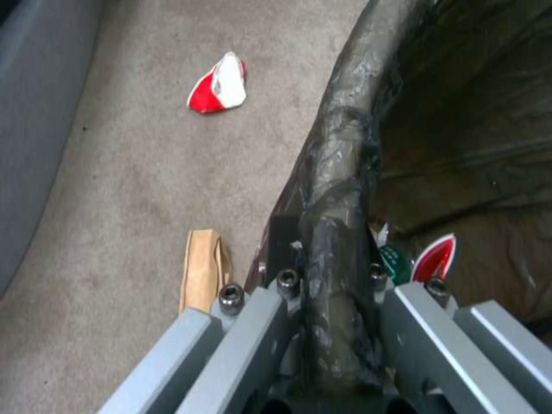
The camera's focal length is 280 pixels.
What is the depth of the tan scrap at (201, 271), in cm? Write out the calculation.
Real size ≈ 8.2 cm
Opposite edges: (183, 270), (232, 275)
Apparent size = √((232 − 183)² + (275 − 270)²) = 49 px
Distance = focal length × real size ÷ apparent size = 280 × 8.2 ÷ 49 = 46.9 cm
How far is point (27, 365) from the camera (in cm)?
44.5
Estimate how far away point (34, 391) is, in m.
0.43
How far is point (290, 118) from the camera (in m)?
0.65
